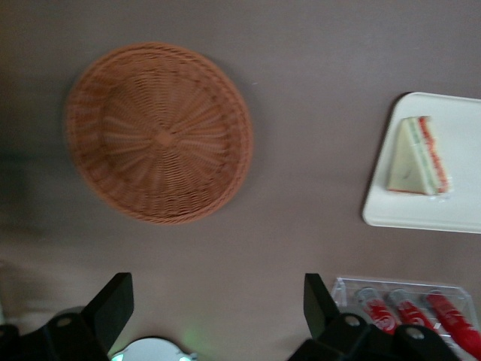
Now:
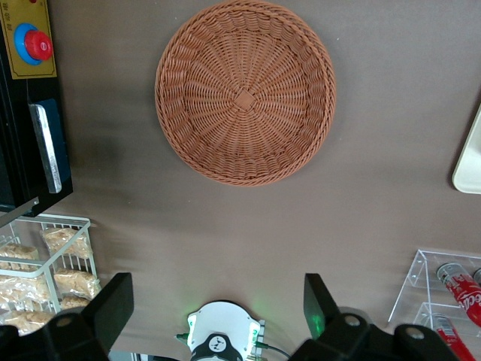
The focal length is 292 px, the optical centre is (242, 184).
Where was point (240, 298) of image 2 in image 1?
[170, 333]
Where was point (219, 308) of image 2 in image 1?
[147, 346]
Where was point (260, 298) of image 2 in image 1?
[190, 332]
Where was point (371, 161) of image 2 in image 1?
[291, 197]
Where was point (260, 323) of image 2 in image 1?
[192, 356]
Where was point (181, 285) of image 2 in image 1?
hidden
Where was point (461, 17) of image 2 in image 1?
[361, 74]
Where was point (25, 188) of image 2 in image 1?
out of view
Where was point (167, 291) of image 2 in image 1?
hidden
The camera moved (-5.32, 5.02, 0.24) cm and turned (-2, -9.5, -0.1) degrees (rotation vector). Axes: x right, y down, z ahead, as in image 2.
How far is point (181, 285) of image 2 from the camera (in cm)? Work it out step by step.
In image 1: hidden, so can't triangulate
Estimated depth ≈ 73.1 cm
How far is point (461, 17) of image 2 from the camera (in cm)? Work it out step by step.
In image 1: (361, 74)
Lens distortion: small
Without the rotation = (361, 74) rotated by (2, 9.5, 0.1) degrees = (425, 52)
Parallax in x = 425 − 461 = -36 px
Pixels from centre = 425 − 242 = 183 px
Depth = (focal length × move right − pixels from centre × move ahead) ÷ parallax = (292 × (-5.32) − 183 × 0.24) ÷ (-36) = (-1553.44 − 43.92) ÷ (-36) = -1597.36 ÷ (-36) = 44.4 cm
